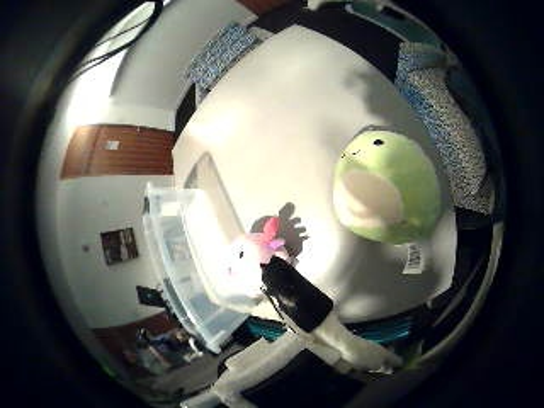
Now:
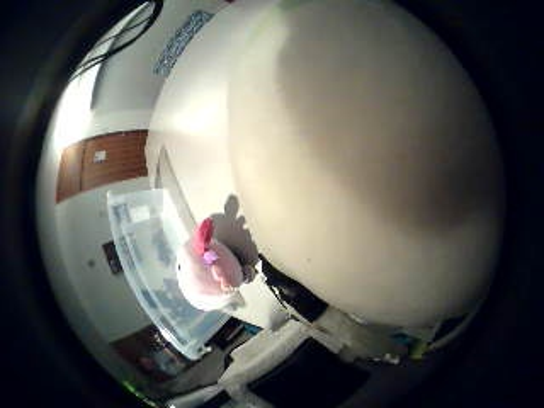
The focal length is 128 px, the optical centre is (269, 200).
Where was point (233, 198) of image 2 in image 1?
[289, 205]
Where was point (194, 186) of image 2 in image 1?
[247, 192]
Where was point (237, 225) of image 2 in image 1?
[287, 224]
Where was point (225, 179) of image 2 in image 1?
[284, 191]
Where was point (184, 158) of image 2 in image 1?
[238, 168]
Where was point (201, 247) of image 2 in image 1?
[269, 236]
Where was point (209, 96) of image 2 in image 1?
[275, 126]
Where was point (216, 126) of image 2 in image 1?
[281, 152]
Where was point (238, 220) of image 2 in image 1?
[290, 221]
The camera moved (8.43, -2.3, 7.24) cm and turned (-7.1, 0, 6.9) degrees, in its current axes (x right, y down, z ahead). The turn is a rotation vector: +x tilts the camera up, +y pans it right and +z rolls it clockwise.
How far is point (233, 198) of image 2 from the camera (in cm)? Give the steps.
In image 1: (289, 205)
Lens distortion: small
Without the rotation = (289, 205) rotated by (7.1, 0, -6.9) degrees = (289, 187)
Disparity in x = 289 − 233 = 56 px
Pixels from centre = 289 − 269 = 20 px
Depth = (focal length × move right − pixels from centre × move ahead) / disparity = (128 × 8.43 − 20 × 7.24) / 56 = (1079.04 − 144.8) / 56 = 934.24 / 56 = 16.7 cm
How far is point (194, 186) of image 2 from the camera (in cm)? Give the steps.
In image 1: (247, 192)
Lens distortion: too large to triangulate
Estimated depth ≈ 21.8 cm
